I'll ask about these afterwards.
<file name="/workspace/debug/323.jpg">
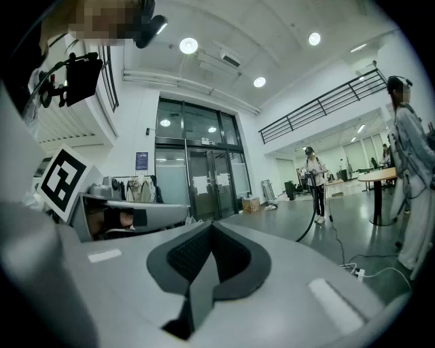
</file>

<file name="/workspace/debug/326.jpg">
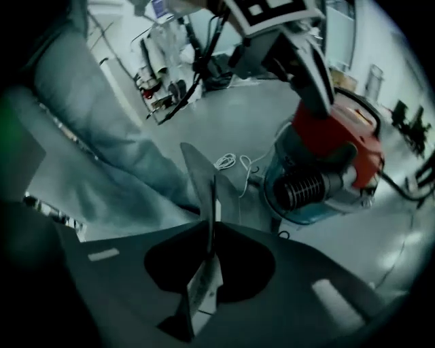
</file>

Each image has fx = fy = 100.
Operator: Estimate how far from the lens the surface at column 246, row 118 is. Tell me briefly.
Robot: Close to 3.0 feet.
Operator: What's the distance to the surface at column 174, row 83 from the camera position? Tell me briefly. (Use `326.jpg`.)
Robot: Depth: 4.3 feet.
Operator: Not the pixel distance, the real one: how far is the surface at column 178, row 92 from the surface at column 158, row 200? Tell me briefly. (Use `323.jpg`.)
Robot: 12.9 feet
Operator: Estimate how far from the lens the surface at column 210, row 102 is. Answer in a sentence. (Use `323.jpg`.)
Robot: It's 13.2 feet away.
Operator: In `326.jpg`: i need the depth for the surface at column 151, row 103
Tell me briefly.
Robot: Around 6.3 feet.
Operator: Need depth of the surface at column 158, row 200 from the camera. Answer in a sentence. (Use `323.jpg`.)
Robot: Its depth is about 7.0 feet.
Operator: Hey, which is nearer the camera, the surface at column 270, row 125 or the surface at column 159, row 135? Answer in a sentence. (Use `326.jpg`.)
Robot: The surface at column 270, row 125 is closest.
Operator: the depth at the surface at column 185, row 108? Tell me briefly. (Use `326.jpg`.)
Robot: 5.0 feet or so.
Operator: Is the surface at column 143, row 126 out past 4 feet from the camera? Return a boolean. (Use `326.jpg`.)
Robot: True
